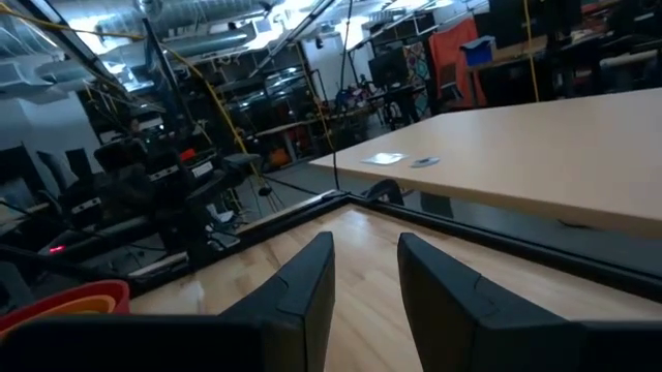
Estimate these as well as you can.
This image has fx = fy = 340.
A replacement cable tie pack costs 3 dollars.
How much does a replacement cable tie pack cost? 3 dollars
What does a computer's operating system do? It manages the computer's hardware and lets other programs run.
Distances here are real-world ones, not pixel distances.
If I drew a straight line from the spot at (21,65) to the spot at (275,165), how long would it be? Spell it out. Ten feet.
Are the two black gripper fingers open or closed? The gripper fingers are open, with a gap between them.
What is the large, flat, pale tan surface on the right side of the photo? It is a tabletop.
I need the actual distance from the spot at (555,21) to the bowls located at (62,300), not the on-screen one. Spell it out. Ten feet.
Can you tell how much farther the camera is from the spot at (21,65) than from the bowls located at (62,300)? Spell it out. Ten feet.
Could you estimate how far the spot at (275,165) is from the camera? Spell it out. Seventeen feet.
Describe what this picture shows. A black two-fingered gripper is held over a wood-patterned surface in a cluttered workshop or lab with desks, equipment and exposed ceiling ducts.
